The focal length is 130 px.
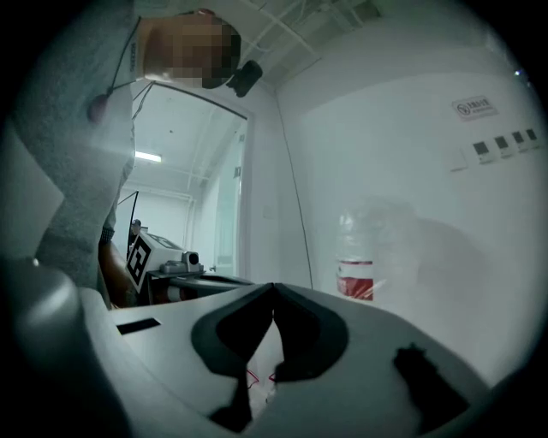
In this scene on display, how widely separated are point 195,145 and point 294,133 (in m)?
2.709

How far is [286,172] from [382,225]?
2.471 ft

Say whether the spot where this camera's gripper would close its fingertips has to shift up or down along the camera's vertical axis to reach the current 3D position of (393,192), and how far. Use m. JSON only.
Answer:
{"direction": "up", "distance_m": 0.159}

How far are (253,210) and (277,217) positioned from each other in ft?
0.596

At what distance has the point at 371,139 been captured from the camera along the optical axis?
484mm

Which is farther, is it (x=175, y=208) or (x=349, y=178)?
(x=175, y=208)

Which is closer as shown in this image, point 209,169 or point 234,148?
point 234,148

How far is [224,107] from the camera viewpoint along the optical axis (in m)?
0.876

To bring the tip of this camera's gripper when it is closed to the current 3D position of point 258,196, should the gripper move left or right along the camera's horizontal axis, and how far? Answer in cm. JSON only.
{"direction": "left", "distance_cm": 10.1}

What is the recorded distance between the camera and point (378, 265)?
245 millimetres

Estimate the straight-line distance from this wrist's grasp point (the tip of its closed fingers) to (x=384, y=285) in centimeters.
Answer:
30.5

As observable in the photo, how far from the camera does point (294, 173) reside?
841 mm

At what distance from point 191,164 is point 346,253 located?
3803 mm

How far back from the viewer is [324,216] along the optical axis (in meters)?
0.635

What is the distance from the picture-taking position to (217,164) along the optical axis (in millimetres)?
2864

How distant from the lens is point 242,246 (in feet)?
2.386

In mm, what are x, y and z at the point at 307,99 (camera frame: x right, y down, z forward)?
(286, -1011, 849)

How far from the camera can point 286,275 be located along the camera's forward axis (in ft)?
2.507

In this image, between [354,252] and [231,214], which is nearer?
[354,252]

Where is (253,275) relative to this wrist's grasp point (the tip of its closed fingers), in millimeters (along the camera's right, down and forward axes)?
(-118, 283, 612)

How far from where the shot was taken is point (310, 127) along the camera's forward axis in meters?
0.794

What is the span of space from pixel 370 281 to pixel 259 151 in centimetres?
102.6

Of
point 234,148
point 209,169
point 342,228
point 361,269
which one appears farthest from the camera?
point 209,169

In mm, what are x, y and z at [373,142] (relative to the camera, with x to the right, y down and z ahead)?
(477, -364, 474)

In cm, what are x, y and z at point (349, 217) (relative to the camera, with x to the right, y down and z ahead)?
(21.4, -0.1, 33.5)

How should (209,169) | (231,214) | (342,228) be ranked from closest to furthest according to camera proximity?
(342,228)
(231,214)
(209,169)

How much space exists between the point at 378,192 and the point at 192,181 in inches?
165.15
